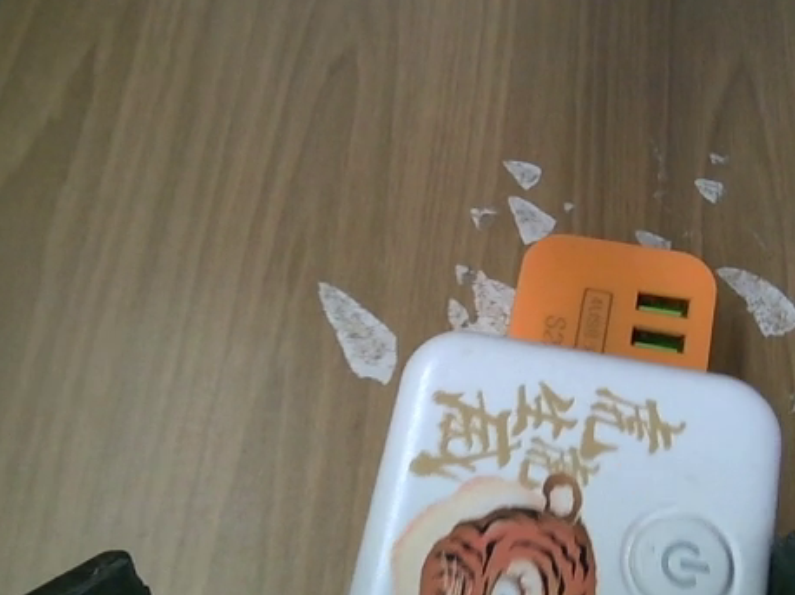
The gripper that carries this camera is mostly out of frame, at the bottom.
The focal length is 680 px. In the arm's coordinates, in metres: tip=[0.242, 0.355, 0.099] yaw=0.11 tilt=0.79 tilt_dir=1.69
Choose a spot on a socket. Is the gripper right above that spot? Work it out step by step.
Socket: pixel (568, 543)
Where the gripper would land: (460, 588)
Gap right in the image ≈ 0.015 m
Gap up in the image ≈ 0.005 m
Image right, in the arm's axes = (cos(yaw), sin(yaw)) = (cos(0.11), sin(0.11)) = (0.994, 0.110)
Image up, in the arm's axes = (-sin(yaw), cos(yaw)) = (-0.110, 0.994)
Move = gap right × image right + gap up × image up = 0.015 × (0.994, 0.110) + 0.005 × (-0.110, 0.994) = (0.014, 0.007) m
New position = tip + move = (0.242, 0.355) + (0.014, 0.007) = (0.256, 0.362) m
Distance to move = √(0.014² + 0.007²) = 0.016 m
Lined up (within 0.02 m)? 0.016 < 0.02, so yes
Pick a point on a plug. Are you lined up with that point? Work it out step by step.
Plug: pixel (620, 300)
Where the gripper would land: (460, 588)
Gap right in the image ≈ 0.038 m
Gap up in the image ≈ 0.066 m
Image right, in the arm's axes = (cos(yaw), sin(yaw)) = (cos(0.11), sin(0.11)) = (0.994, 0.110)
Image up, in the arm's axes = (-sin(yaw), cos(yaw)) = (-0.110, 0.994)
Move = gap right × image right + gap up × image up = 0.038 × (0.994, 0.110) + 0.066 × (-0.110, 0.994) = (0.031, 0.070) m
New position = tip + move = (0.242, 0.355) + (0.031, 0.070) = (0.273, 0.425) m
Distance to move = √(0.031² + 0.070²) = 0.077 m
Lined up (within 0.02 m)? 0.077 ≥ 0.02, so no
